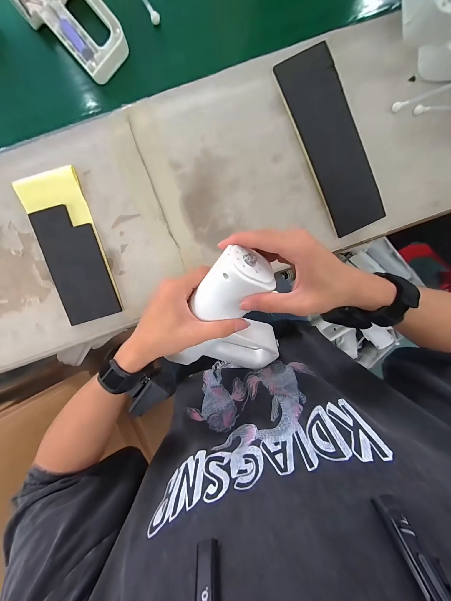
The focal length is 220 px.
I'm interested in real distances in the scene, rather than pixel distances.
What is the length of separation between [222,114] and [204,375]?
1.493 feet

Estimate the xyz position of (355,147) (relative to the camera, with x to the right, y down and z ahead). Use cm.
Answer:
(22.2, -26.1, 38.1)

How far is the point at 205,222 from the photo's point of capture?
398mm

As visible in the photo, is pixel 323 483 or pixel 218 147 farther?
pixel 218 147

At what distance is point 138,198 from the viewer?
1.269 ft

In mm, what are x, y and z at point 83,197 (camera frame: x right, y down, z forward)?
(-241, -174, 377)

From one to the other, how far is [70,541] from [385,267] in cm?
101.9

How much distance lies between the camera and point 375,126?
15.09 inches

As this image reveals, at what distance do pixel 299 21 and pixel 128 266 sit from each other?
661mm

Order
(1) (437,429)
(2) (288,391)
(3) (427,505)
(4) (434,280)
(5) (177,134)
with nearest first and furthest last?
(3) (427,505) → (1) (437,429) → (2) (288,391) → (5) (177,134) → (4) (434,280)

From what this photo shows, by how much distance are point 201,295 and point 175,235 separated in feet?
0.625

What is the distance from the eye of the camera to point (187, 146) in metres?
0.374

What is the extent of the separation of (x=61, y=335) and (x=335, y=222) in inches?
20.94

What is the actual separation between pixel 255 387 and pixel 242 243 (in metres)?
0.226

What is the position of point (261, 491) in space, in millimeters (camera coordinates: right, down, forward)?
(33, 174, 203)

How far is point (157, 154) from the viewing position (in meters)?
0.373

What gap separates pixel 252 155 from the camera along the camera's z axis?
0.385m

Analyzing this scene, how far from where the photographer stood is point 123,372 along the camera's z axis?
0.258 m

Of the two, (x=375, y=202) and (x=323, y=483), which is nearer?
(x=323, y=483)

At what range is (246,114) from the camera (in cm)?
36.8

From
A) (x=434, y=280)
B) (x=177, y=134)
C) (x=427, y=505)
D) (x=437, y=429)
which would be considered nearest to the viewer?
(x=427, y=505)

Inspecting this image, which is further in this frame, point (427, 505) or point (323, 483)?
point (323, 483)

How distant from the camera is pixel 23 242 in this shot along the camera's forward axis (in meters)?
0.380
